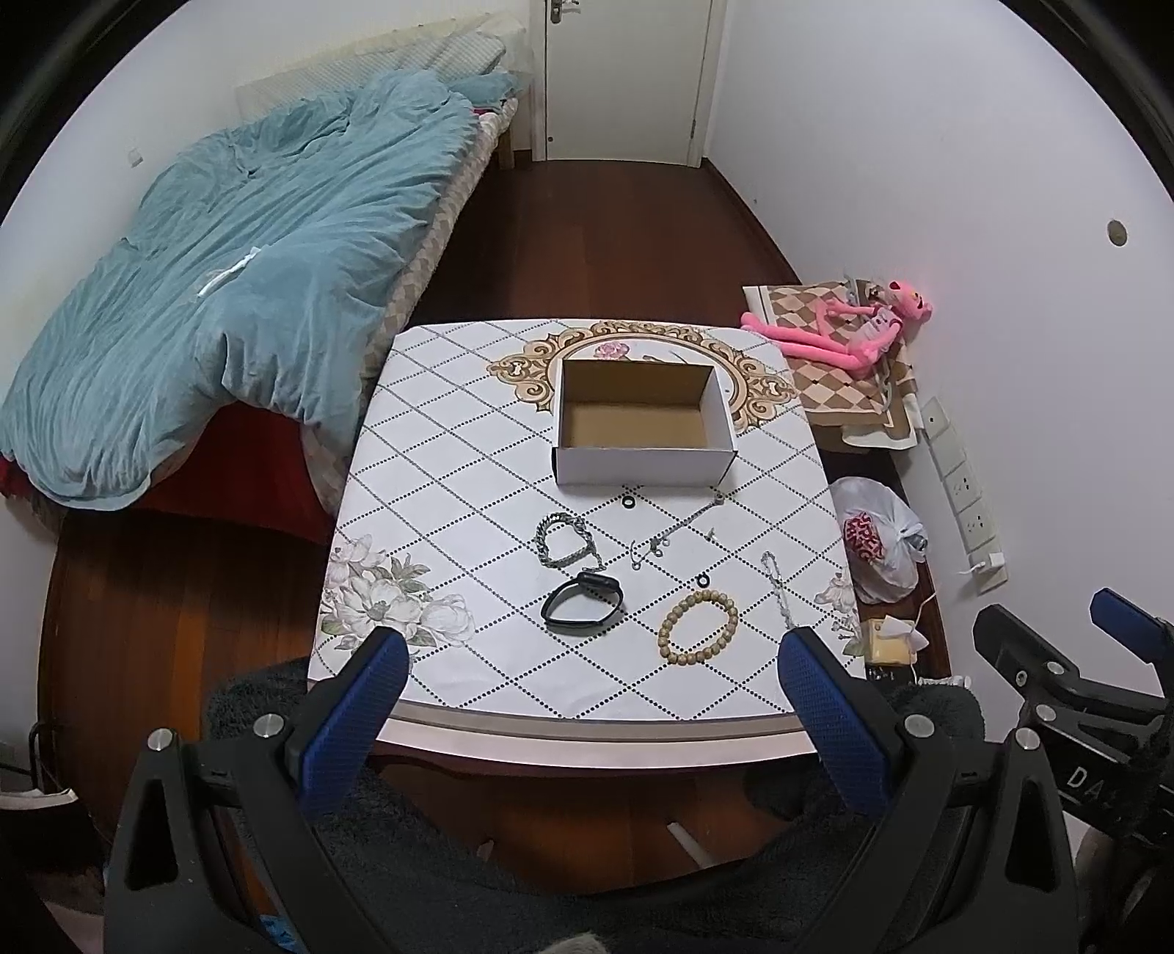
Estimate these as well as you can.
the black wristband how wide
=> approx. 7.8 cm
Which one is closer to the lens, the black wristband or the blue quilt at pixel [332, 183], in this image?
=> the black wristband
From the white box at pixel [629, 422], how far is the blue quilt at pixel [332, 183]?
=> approx. 83.9 cm
